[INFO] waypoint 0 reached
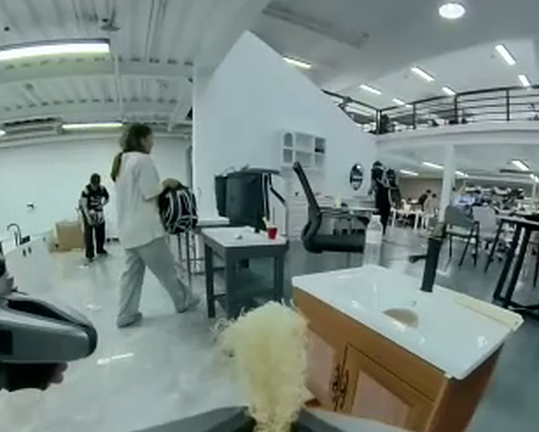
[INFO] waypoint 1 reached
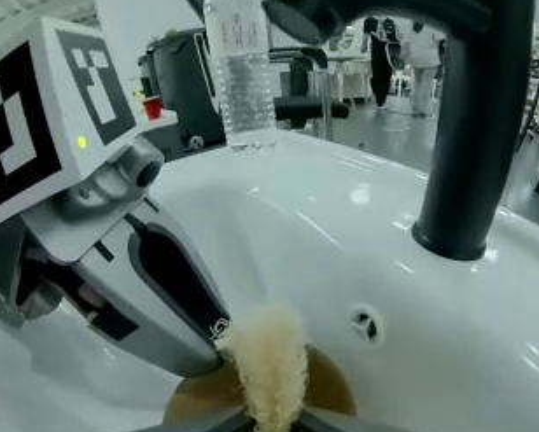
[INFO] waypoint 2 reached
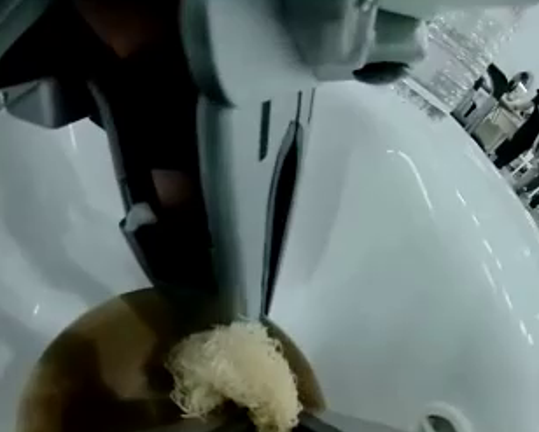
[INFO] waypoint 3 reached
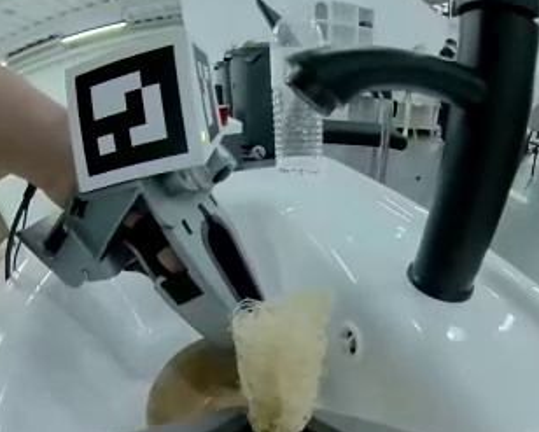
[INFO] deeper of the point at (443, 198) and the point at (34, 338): the point at (34, 338)
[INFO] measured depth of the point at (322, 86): 0.3 feet
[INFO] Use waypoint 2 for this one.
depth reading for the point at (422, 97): 0.7 feet
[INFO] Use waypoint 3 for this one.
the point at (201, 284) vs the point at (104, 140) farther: the point at (201, 284)
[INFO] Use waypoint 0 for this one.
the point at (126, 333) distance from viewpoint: 6.1 feet
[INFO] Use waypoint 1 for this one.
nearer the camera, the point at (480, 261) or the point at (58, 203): the point at (58, 203)
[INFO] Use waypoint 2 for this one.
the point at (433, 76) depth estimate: 0.7 feet
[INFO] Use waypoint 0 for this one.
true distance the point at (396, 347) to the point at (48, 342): 2.0 feet
